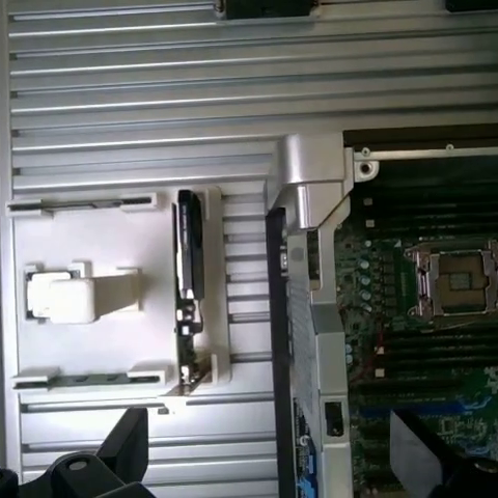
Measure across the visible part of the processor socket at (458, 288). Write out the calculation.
Real size ≈ 6.8 cm
Endpoints: (455, 244), (460, 315)
Size in pixels = √((460 − 455)² + (315 − 244)²) = 71 px
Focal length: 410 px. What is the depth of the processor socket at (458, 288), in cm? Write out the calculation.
Distance from the camera = focal length × real size ÷ size in pixels = 410 × 6.8 ÷ 71 = 39.3 cm
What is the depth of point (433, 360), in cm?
38.2
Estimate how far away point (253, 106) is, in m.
0.415
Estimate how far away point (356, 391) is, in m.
0.383
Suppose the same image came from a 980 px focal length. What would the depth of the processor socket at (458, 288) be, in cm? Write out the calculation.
Distance from the camera = focal length × real size ÷ size in pixels = 980 × 6.8 ÷ 71 = 93.9 cm
